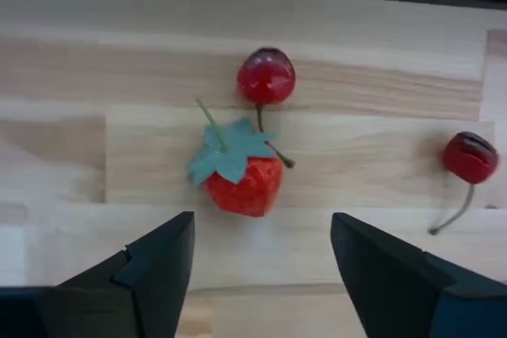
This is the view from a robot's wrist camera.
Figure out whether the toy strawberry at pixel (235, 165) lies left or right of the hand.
Going by the photo, left.

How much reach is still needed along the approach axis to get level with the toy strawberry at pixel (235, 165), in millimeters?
About 9 millimeters, forward only.

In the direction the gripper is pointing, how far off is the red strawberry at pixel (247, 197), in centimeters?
Approx. 0.6 centimeters.

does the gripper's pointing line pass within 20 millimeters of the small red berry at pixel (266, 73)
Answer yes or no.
No.

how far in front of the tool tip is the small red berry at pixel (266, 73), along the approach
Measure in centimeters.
About 2.9 centimeters, forward only.

